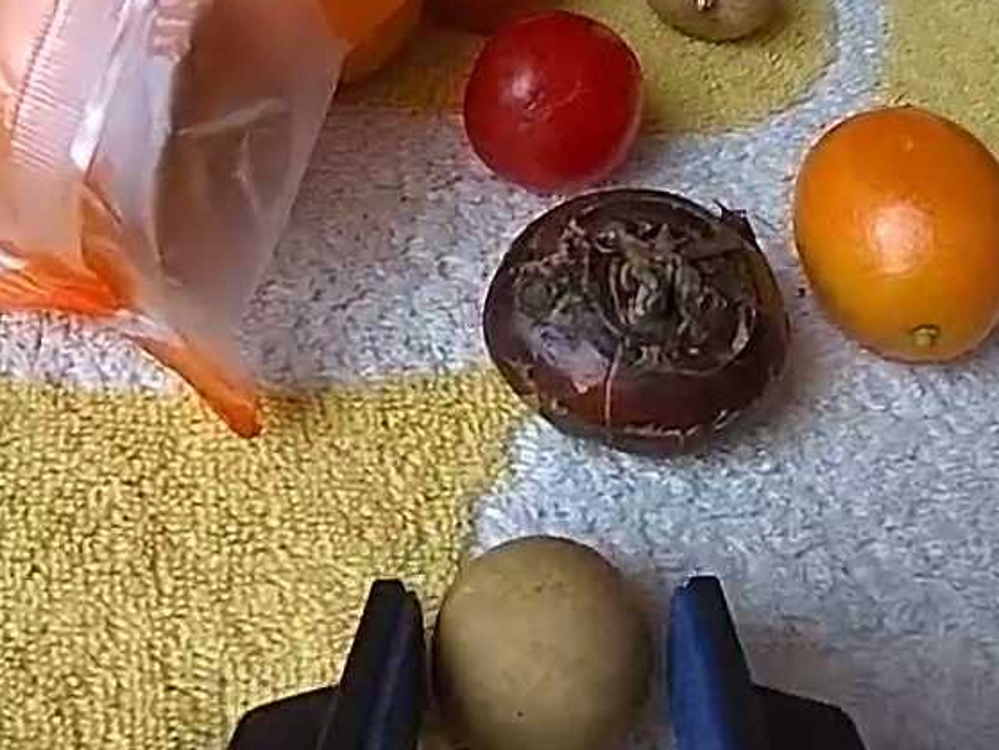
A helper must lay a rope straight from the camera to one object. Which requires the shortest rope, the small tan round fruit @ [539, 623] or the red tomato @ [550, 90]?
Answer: the small tan round fruit
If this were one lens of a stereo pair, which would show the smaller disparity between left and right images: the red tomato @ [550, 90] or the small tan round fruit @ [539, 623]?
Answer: the red tomato
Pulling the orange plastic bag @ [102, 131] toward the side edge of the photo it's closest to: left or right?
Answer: left
